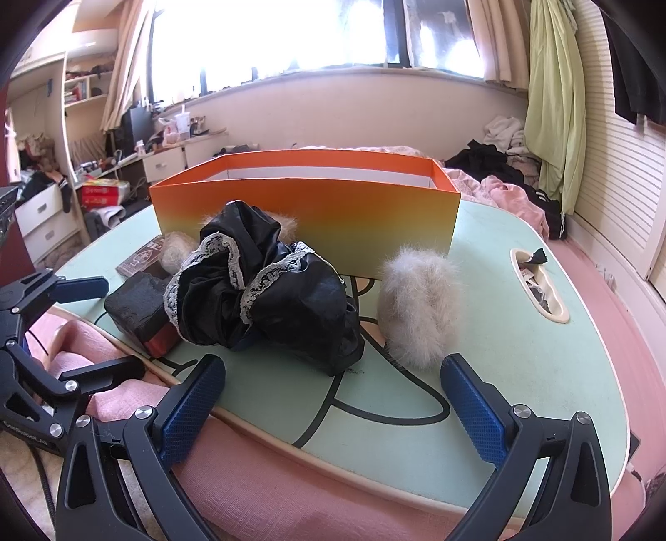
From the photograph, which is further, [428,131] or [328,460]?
[428,131]

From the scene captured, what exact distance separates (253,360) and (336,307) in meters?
0.061

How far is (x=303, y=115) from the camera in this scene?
121.6cm

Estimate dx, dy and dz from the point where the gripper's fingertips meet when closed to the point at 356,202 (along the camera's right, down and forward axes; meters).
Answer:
(0.013, -0.082, 0.009)

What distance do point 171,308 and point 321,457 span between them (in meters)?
0.083

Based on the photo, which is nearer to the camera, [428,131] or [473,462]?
[473,462]

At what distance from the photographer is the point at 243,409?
0.101 meters

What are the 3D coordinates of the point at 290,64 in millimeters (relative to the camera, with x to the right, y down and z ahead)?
(-246, -1278, 1076)

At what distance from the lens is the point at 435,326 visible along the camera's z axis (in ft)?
0.354

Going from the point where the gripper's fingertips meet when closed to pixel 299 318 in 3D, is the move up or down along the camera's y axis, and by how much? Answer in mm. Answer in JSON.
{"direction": "up", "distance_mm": 24}

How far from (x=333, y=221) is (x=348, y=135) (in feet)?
4.360

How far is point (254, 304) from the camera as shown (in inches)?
3.47

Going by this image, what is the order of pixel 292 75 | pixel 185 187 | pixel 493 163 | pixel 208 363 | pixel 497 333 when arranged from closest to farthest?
1. pixel 208 363
2. pixel 497 333
3. pixel 185 187
4. pixel 493 163
5. pixel 292 75

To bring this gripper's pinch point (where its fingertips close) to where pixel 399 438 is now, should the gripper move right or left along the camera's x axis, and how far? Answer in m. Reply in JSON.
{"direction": "right", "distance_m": 0.027}

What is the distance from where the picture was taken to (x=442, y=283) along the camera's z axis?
11.1 cm

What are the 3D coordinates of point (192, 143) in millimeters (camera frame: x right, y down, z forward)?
(-773, -773, 1110)

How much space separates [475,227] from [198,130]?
172.3 cm

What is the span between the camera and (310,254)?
0.315 feet

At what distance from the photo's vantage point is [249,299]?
88mm

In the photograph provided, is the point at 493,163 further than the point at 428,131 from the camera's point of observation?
No

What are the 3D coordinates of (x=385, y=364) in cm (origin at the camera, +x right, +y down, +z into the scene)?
(2.6, 4.0, 12.2)

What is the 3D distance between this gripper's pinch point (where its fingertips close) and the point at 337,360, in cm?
2.3

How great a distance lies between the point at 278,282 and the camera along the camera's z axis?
89mm

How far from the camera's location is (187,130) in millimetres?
1065

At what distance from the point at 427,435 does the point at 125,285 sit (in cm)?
18.6

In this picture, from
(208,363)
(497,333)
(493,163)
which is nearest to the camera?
(208,363)

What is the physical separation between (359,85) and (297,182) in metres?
1.357
